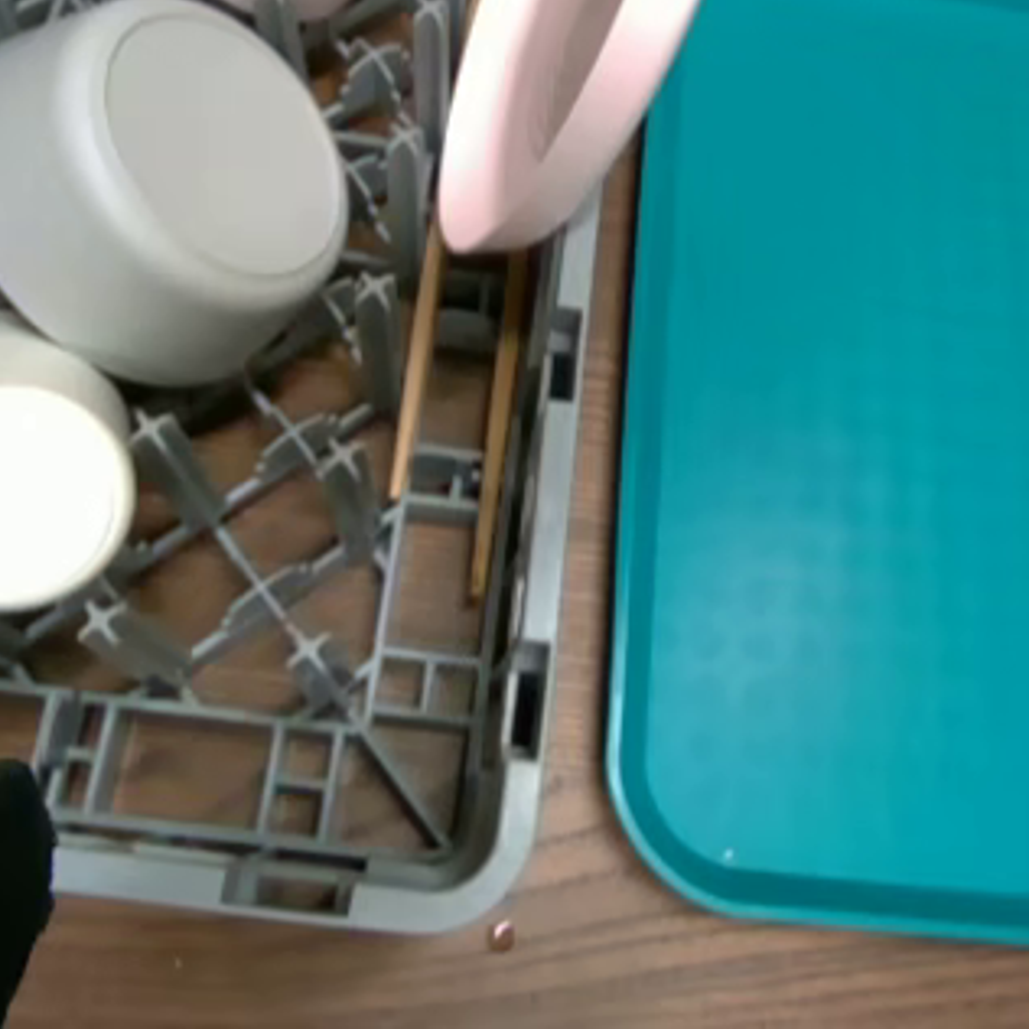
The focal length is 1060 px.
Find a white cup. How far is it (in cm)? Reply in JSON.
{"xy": [148, 183], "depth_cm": 27.9}
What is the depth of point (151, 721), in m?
0.340
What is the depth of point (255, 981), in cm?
32.0
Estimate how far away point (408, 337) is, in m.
0.393
